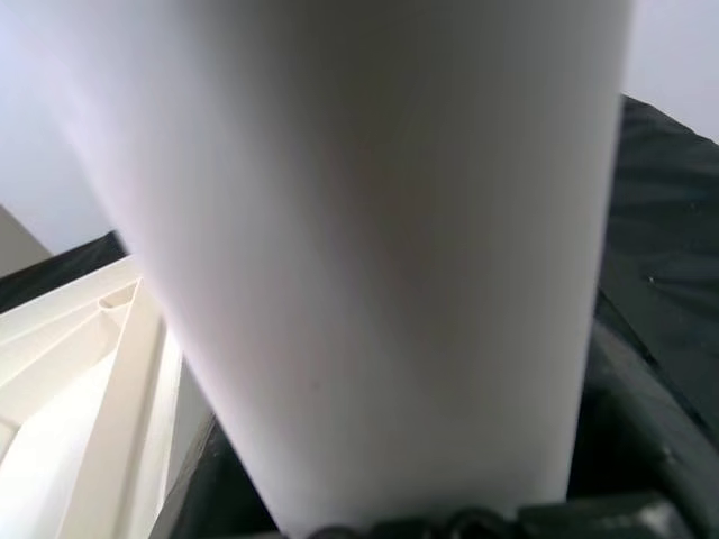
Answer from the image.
Can you see whether the leg at <370, 247> or the surface at <669, 89> is farther from the camera? Answer: Looks like the surface at <669, 89>.
Checking: how far is the surface at <442, 341> from my camera right now, in millimetres? Answer: It's about 52 mm away.
Does the surface at <245, 429> lie beyond 30 mm of the camera? Answer: Yes
Need depth of the surface at <490, 519> from the camera. Measure in millimetres. Answer: Depth: 60 mm.
What depth would a depth sensor at the camera report for the surface at <372, 385>, in millimetres? Answer: I'd estimate 54 mm.
Estimate the camera's range to the surface at <594, 184>. Measure in millimetres. Answer: I'd say 51 mm.
Now find how far the surface at <442, 341> is from the surface at <490, 519>. Measure in millimetres. Answer: Close to 28 mm.
